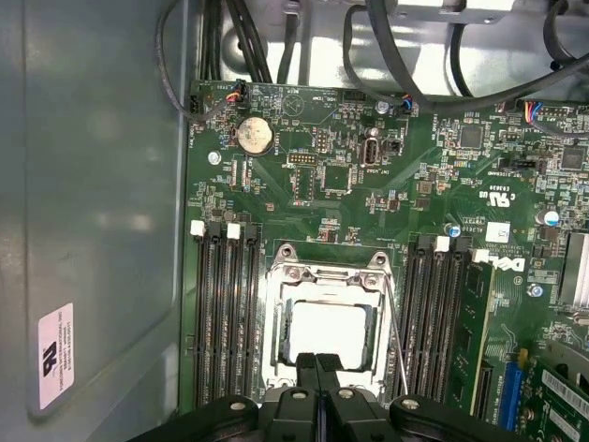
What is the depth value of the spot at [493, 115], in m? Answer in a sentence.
I'd estimate 0.210 m.

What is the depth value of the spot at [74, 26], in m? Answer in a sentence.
I'd estimate 0.114 m.

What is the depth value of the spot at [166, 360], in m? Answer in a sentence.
I'd estimate 0.222 m.

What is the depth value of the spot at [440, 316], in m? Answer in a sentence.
I'd estimate 0.220 m.

